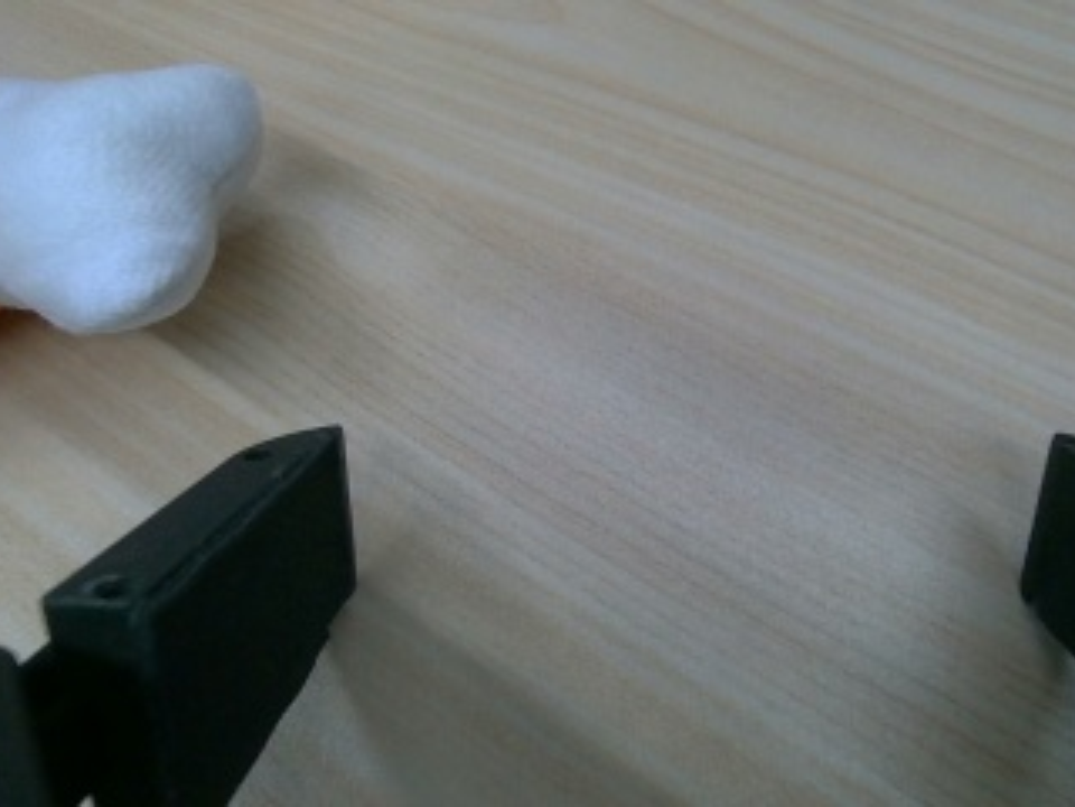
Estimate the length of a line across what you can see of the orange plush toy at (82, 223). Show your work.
Actual size ≈ 3.5 cm
Opposite edges: (82, 79), (82, 331)
Size in the image = 331 - 79 = 252 px
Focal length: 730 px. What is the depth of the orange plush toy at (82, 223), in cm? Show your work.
Distance = focal length × actual size / size in the image = 730 × 3.5 / 252 = 10.1 cm
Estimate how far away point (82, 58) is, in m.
0.149
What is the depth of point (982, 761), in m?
0.089
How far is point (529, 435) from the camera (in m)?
0.110
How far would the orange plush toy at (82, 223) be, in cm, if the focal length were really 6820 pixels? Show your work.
Distance = focal length × actual size / size in the image = 6820 × 3.5 / 252 = 94.7 cm
